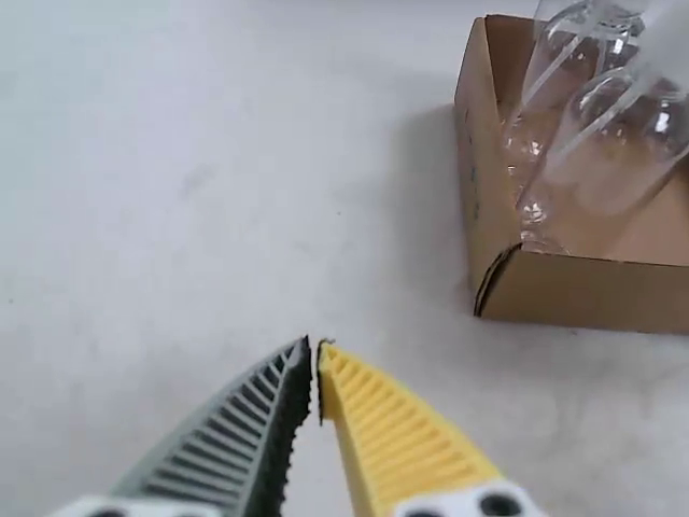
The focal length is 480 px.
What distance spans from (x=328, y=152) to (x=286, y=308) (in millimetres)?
99

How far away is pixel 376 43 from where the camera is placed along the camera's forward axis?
1.074 ft

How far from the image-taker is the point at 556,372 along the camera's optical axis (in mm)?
196

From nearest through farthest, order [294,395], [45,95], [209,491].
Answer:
[209,491] < [294,395] < [45,95]

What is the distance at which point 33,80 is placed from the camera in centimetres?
30.0

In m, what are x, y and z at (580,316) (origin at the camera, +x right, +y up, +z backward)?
(0.097, -0.023, -0.201)

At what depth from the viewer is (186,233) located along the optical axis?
0.233 meters

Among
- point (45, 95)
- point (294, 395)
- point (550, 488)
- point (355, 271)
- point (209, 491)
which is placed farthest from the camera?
point (45, 95)

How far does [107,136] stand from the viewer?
271mm

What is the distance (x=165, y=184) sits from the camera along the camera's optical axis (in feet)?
0.822

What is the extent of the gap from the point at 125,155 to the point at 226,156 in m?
0.054

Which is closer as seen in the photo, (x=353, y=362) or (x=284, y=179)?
(x=353, y=362)

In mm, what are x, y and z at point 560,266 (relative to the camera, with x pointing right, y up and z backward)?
(79, -2, -179)

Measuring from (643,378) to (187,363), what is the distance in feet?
0.599

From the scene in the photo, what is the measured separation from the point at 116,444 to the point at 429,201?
0.173 meters

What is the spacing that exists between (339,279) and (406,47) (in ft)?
0.620

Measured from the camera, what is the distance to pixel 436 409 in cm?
18.6

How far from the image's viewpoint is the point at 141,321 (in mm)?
206

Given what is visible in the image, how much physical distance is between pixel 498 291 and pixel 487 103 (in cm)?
9.0

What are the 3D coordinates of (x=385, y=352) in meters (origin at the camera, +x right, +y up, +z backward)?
(0.017, -0.038, -0.199)

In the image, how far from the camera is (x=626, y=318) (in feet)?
0.654

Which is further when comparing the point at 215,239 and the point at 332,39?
the point at 332,39
